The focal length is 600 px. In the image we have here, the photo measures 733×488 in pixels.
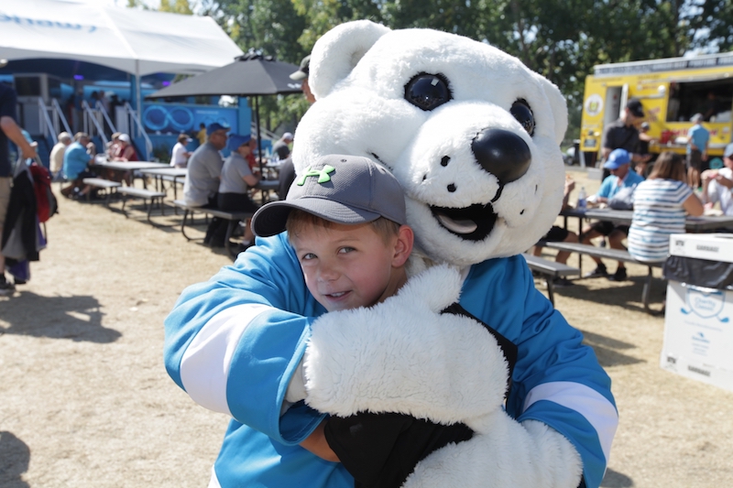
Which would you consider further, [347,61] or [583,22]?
[583,22]

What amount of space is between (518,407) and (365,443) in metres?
0.50

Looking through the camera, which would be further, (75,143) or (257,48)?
(257,48)

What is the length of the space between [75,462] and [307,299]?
2.23 meters

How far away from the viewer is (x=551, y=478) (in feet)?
3.57

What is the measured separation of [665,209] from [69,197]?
12482 mm

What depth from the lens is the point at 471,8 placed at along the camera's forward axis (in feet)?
82.5

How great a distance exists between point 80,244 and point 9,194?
10.7 feet

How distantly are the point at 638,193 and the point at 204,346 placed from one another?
18.2 ft

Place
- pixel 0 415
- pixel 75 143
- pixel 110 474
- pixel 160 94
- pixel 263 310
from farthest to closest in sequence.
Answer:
pixel 75 143 > pixel 160 94 > pixel 0 415 > pixel 110 474 > pixel 263 310

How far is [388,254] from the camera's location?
1230 mm

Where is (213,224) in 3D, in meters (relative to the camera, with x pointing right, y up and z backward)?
(-2.20, 0.28, -8.72)

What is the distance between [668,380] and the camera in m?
4.10

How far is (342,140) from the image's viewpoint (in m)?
1.38

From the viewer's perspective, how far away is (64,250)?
806cm

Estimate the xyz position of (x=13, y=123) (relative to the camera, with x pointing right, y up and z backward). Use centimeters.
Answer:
(-293, 100, -501)

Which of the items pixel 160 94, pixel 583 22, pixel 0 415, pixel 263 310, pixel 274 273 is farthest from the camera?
pixel 583 22

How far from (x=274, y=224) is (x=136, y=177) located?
17693 millimetres

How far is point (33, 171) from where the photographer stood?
18.2 feet

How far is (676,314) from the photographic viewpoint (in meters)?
4.22

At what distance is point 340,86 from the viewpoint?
5.01 feet

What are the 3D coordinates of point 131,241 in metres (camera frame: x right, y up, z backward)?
(-3.46, 0.04, -8.89)

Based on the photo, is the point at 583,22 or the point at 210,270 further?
the point at 583,22
